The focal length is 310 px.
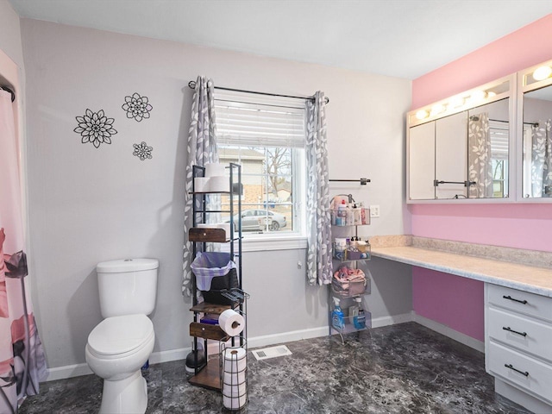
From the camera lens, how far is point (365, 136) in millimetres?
2939

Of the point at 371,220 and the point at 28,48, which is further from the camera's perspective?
the point at 371,220

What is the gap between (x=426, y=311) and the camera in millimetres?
2998

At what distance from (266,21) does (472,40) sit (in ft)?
5.20

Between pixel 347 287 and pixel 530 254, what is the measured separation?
1316mm

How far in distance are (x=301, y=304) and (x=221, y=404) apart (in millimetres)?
1098

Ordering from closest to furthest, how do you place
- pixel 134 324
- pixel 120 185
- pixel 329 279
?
pixel 134 324 < pixel 120 185 < pixel 329 279

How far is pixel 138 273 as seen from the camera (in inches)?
82.8

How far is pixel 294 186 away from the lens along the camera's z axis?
111 inches

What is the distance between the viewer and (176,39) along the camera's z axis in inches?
91.3

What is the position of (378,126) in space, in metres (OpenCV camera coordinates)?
(0.99, -0.78, 2.99)

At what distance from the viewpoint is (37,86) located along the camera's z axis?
2078mm

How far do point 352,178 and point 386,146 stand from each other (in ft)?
1.67

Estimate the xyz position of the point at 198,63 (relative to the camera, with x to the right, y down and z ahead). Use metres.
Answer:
(-0.60, -1.12, 2.42)

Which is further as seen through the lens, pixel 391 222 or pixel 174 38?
pixel 391 222

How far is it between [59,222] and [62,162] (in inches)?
16.4

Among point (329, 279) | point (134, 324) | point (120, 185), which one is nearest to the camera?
point (134, 324)

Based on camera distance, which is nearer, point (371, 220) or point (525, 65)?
point (525, 65)

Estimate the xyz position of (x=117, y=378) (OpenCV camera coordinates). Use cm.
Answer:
(-85, 92, 166)

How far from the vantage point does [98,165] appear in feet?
7.23

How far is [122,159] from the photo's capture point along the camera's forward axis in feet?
7.39

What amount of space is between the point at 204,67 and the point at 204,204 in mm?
1091

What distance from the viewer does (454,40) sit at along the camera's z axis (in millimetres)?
2357
